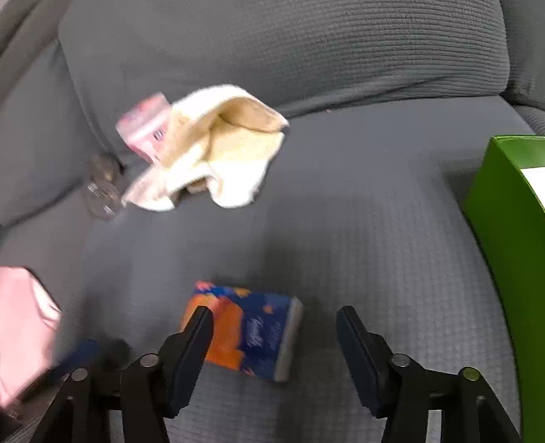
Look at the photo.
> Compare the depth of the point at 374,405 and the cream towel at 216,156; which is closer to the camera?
The point at 374,405.
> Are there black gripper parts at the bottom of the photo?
Yes, there are.
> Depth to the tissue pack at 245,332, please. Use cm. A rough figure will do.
Roughly 14 cm.
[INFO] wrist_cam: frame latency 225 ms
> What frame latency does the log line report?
The log line reports a frame latency of 225 ms.
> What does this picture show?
A grey cushioned seat holds a crumpled cloth and several small items, with black gripper fingers reaching in from the bottom.
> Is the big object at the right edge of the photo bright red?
No, the big object at the right edge is green.
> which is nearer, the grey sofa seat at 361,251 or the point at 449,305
The point at 449,305.
